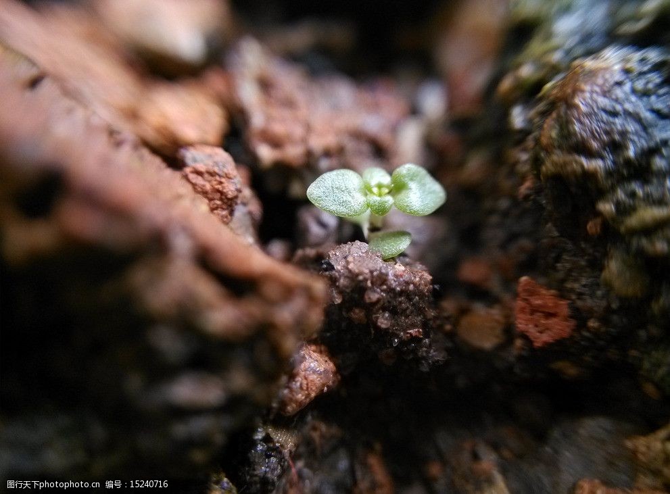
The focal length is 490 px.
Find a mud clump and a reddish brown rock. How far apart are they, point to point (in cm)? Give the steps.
Mud clump: at (378, 305), depth: about 2.7 cm
Reddish brown rock: at (313, 114), depth: about 3.8 cm
Difference in the image plane: about 1.4 cm
Depth difference = 3.8 - 2.7 = 1.1 cm
Distance = sqrt(difference in the image plane^2 + depth difference^2) = sqrt(1.4^2 + 1.1^2) = 1.8 cm
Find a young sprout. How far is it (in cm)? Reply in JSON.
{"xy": [378, 201], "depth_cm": 2.9}
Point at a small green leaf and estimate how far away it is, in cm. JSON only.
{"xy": [339, 193], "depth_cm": 2.9}
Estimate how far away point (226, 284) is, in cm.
2.0
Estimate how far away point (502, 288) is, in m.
0.031
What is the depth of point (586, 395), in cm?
2.8
